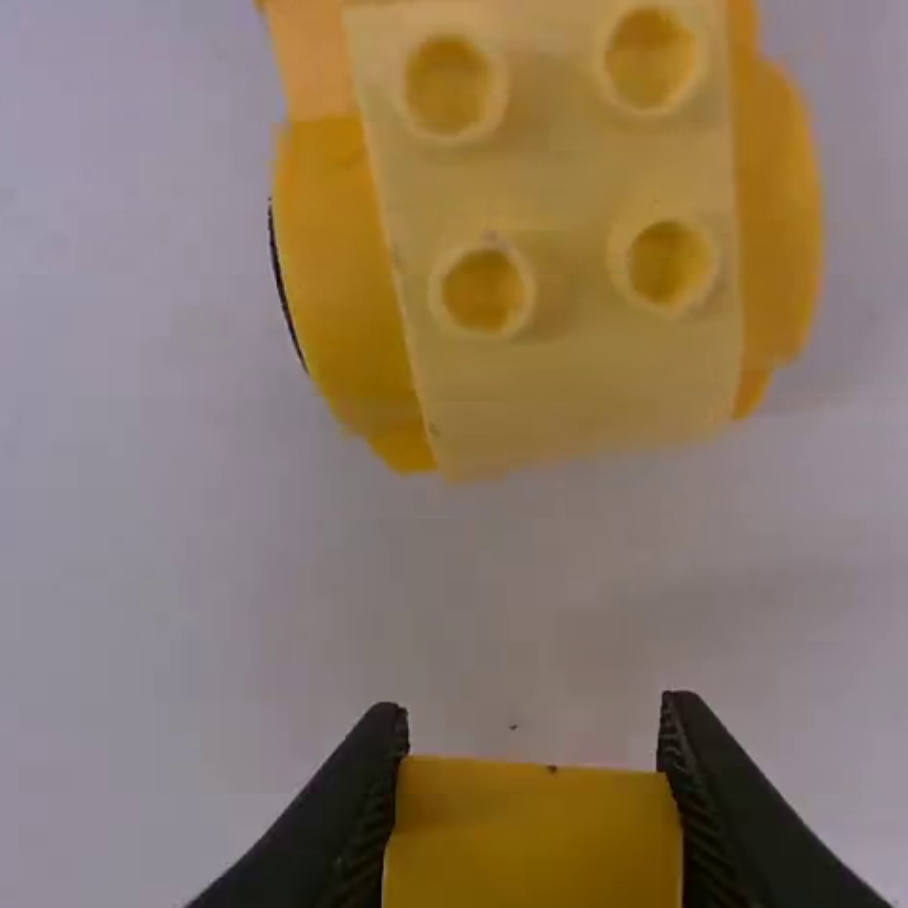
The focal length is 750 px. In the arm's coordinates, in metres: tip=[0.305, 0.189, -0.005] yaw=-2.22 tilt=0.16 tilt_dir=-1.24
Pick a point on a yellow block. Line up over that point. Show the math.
Yellow block: at (533, 844)
Going straight down, the gripper lands at: (543, 740)
Error right in the image ≈ -0.003 m
Error up in the image ≈ -0.003 m
Image right, in the arm's axes = (cos(yaw), sin(yaw)) = (cos(-2.22), sin(-2.22)) = (-0.605, -0.797)
Image up, in the arm's axes = (-sin(yaw), cos(yaw)) = (0.797, -0.605)
Move = error right × image right + error up × image up = -0.003 × (-0.605, -0.797) + (-0.003) × (0.797, -0.605) = (-0.001, 0.004) m
Target = tip + move = (0.305, 0.189) + (-0.001, 0.004) = (0.304, 0.193) m
Distance to move = √((-0.001)² + 0.004²) = 0.004 m
Lined up to begin with (within 0.02 m)? 0.004 < 0.02, so yes
